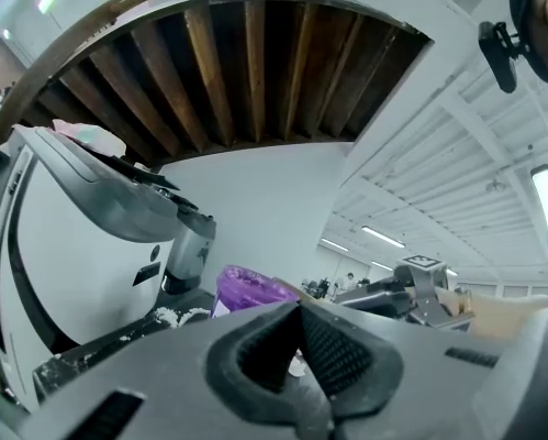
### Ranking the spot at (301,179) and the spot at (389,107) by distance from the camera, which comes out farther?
The spot at (301,179).

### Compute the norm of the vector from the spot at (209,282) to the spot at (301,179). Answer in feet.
4.2ft.

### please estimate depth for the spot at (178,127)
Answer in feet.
3.9ft.

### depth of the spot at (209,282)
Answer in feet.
4.5ft.

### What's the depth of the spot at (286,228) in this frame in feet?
4.9ft.

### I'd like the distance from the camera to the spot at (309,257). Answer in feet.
4.9ft.

